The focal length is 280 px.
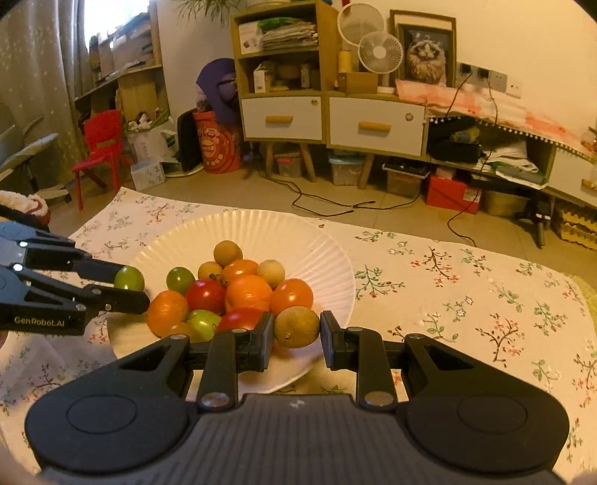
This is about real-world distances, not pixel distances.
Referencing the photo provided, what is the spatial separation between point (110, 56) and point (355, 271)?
2.58m

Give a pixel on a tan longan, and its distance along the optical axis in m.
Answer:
(297, 327), 0.129 m

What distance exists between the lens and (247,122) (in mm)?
1103

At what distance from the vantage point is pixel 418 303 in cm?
23.0

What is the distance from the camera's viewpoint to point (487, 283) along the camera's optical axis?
0.23 meters

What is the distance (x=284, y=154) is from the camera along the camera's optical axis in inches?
46.58

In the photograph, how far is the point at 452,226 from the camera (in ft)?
2.90

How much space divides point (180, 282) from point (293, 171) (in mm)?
1082

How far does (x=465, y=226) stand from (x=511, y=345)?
2.778ft

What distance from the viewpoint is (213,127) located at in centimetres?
122.3

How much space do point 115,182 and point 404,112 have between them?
141.9cm

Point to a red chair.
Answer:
(101, 146)

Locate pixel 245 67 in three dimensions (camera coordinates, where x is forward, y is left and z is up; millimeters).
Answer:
(985, 221, 806)

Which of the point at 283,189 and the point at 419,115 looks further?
the point at 283,189

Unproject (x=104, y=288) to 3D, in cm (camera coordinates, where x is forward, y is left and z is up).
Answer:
(15.8, 13.2, -2.4)

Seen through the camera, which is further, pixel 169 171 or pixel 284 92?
pixel 169 171

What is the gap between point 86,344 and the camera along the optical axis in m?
0.21

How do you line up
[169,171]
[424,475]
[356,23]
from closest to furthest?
[424,475] → [356,23] → [169,171]

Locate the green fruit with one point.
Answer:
(130, 278)

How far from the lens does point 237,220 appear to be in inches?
11.37
